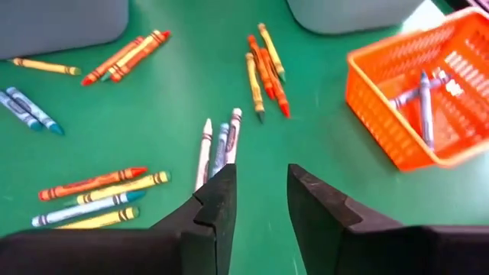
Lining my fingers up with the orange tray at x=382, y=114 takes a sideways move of 10.4 centimetres right.
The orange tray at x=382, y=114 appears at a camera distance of 20.3 centimetres.
